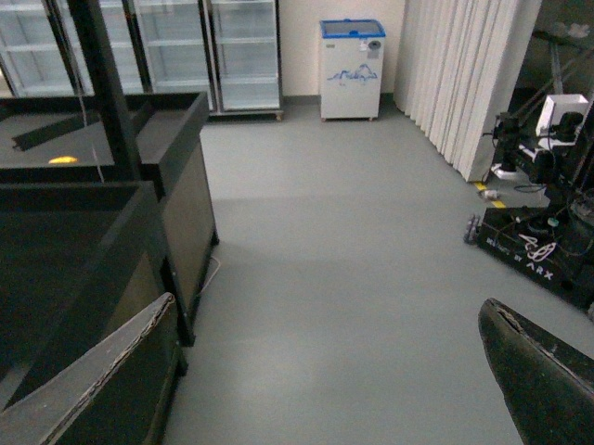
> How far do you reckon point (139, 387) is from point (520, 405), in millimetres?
~86 mm
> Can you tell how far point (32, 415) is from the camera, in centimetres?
~6.0 cm
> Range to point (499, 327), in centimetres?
~9.0 cm
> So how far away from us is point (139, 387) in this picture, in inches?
~3.2 in
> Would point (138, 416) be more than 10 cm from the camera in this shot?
no
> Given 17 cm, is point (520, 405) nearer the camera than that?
yes
